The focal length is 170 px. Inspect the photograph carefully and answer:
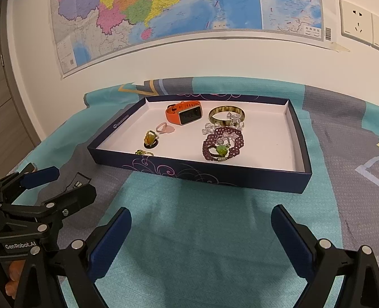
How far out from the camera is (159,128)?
29.5cm

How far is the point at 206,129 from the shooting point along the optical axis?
0.861 ft

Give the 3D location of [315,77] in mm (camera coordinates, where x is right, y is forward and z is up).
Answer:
(265, 271, 169)

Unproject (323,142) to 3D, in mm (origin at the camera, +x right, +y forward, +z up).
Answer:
(202, 205, 20)

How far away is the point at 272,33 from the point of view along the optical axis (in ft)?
0.851

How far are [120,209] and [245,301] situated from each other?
113 mm

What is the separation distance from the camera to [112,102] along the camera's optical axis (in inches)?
19.63

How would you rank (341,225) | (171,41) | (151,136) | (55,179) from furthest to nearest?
(171,41) > (151,136) > (55,179) > (341,225)

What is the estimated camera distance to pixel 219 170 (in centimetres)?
16.8

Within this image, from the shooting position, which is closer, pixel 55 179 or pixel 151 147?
pixel 55 179

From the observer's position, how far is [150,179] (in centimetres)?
20.7

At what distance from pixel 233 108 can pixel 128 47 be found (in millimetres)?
346

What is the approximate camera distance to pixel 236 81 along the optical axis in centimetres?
34.5

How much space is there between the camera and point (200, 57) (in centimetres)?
35.4

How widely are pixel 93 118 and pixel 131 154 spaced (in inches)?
12.19

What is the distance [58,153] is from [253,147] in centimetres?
38.8

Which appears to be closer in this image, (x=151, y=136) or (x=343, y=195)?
(x=343, y=195)
